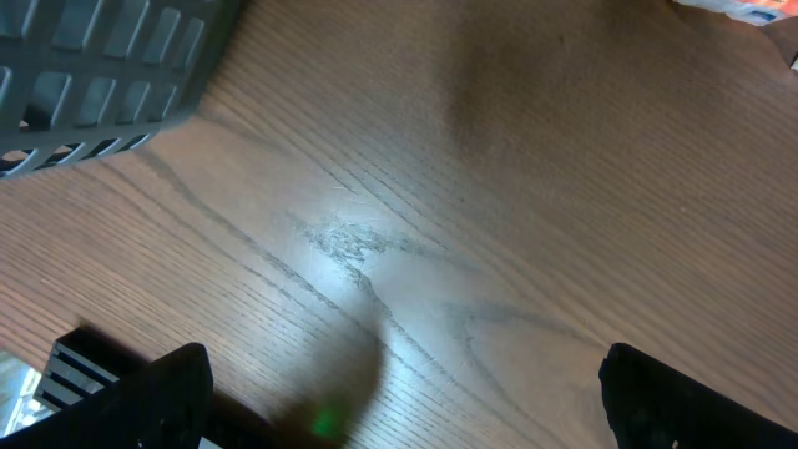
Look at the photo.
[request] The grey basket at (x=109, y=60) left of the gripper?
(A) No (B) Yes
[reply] B
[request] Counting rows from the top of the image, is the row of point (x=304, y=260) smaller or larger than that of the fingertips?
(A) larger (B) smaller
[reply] B
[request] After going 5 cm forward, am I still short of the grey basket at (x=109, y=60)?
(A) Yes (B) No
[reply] A
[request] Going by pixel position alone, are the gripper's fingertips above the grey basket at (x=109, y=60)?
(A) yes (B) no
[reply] B
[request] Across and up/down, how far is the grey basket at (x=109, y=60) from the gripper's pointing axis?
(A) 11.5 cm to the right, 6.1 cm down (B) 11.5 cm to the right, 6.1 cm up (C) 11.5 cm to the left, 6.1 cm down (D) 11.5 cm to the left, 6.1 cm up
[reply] D
